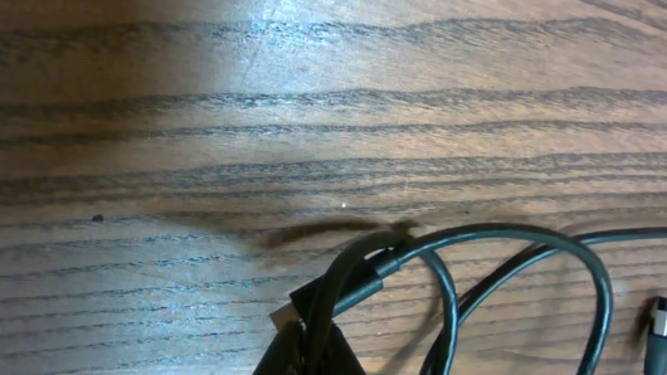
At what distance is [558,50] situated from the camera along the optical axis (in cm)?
11.9

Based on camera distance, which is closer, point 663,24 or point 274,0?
point 274,0

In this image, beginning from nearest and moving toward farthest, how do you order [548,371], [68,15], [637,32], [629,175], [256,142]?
[68,15] < [256,142] < [637,32] < [629,175] < [548,371]

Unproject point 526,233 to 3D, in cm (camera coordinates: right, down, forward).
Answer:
(6.5, 1.5, 13.9)

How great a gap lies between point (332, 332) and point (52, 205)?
0.067 metres

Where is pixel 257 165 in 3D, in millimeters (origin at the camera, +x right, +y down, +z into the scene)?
(-19, -5, 100)

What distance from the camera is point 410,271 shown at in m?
0.130

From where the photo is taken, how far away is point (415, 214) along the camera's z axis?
4.82 inches

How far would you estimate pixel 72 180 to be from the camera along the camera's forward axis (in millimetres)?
86

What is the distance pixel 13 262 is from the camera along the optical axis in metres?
0.088

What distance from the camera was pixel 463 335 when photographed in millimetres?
151

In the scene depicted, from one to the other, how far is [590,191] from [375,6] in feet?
0.339

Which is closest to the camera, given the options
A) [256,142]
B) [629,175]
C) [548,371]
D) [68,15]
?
[68,15]

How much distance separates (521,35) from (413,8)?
0.113 feet

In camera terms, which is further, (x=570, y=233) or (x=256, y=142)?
(x=570, y=233)

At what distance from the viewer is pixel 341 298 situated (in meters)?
0.109

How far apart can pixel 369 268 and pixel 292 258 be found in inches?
0.84

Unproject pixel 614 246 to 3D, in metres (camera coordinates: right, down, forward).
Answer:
(0.109, 0.023, 0.162)

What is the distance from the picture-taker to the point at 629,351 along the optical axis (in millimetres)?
197

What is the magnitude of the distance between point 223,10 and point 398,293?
96 mm

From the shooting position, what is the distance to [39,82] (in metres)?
0.078

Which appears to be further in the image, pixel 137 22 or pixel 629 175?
pixel 629 175

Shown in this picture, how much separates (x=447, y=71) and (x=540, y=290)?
9.7cm
